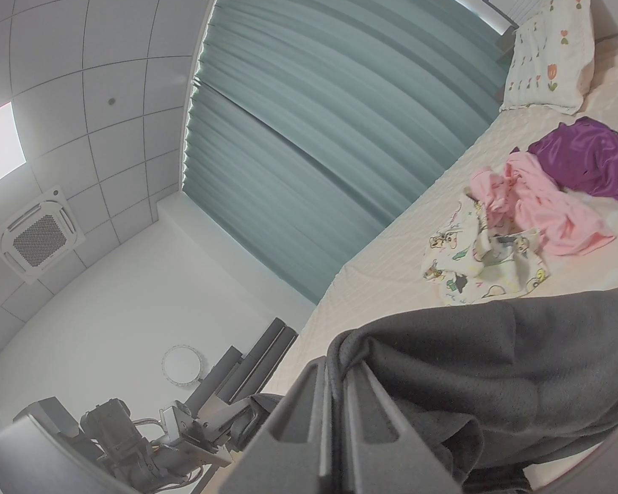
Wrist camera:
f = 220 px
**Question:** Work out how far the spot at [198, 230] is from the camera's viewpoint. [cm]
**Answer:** Looks like 295.5 cm.

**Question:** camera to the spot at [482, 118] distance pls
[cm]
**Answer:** About 103.8 cm.

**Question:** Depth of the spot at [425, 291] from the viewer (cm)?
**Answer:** I'd say 49.5 cm.

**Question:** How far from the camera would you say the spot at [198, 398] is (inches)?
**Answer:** It's roughly 76.2 in from the lens.

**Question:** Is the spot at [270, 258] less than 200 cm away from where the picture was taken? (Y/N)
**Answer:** N

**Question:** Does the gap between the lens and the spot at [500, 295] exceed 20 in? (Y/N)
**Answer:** N

